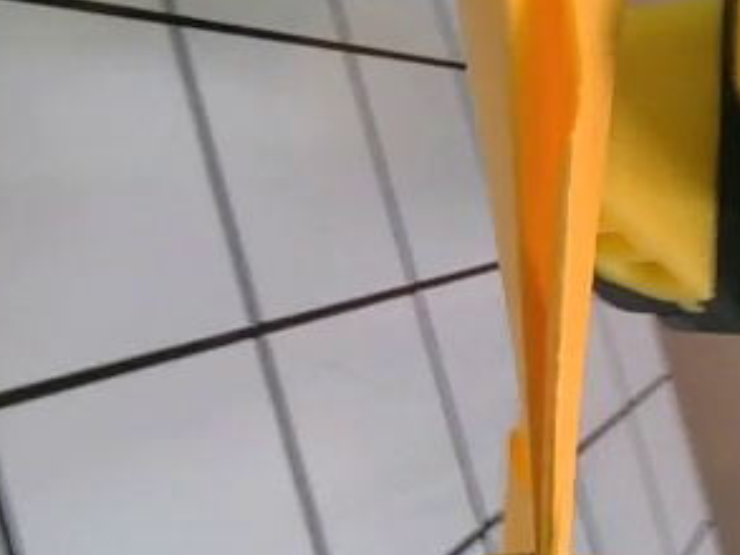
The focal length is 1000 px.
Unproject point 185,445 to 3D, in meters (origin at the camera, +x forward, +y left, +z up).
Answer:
(0.280, 0.048, -0.045)

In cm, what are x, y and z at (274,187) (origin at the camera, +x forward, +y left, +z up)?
(34.1, 3.1, 3.0)

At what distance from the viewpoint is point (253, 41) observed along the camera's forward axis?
0.353m

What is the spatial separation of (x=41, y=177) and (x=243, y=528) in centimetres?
10.9

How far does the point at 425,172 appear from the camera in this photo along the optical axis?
1.423ft

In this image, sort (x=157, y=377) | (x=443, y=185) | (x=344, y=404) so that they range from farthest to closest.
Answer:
1. (x=443, y=185)
2. (x=344, y=404)
3. (x=157, y=377)

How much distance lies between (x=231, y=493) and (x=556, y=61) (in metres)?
0.230

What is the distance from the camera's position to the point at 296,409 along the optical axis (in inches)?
12.72

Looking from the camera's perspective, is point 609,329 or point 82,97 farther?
point 609,329

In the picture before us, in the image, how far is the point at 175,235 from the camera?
0.297m

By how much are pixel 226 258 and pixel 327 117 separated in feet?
0.296

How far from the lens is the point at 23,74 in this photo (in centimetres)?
26.7

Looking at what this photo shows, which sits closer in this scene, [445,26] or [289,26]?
[289,26]

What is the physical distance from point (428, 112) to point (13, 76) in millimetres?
220

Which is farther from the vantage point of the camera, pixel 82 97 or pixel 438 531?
pixel 438 531

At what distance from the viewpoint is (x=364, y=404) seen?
353mm

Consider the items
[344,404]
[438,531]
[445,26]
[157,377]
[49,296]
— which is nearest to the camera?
[49,296]

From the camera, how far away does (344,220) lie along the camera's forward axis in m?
0.371

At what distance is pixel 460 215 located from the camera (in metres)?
0.452

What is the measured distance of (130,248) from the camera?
282mm

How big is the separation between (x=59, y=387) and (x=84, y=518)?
32 millimetres

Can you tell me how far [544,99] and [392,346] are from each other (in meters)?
0.299

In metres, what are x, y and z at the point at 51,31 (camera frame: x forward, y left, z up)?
(0.278, 0.083, 0.066)
